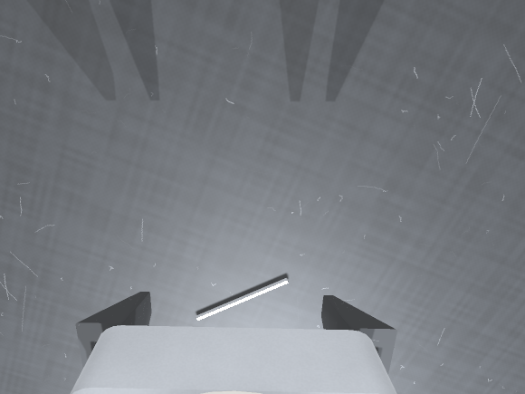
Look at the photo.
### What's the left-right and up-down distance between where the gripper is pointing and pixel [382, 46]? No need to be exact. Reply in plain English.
To aim the arm at pixel [382, 46], jog it 8 centimetres right and 12 centimetres up.

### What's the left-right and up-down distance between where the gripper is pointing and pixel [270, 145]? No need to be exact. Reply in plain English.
To aim the arm at pixel [270, 145], jog it 2 centimetres right and 7 centimetres up.

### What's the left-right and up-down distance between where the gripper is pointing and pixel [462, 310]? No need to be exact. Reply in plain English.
To aim the arm at pixel [462, 310], jog it 17 centimetres right and 6 centimetres down.

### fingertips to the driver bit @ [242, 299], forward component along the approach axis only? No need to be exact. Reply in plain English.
The fingertips would come level with the driver bit @ [242, 299] after a forward move of 7 centimetres.

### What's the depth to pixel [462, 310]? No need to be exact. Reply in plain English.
The depth of pixel [462, 310] is 29 centimetres.

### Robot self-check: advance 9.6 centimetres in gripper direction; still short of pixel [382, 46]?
No

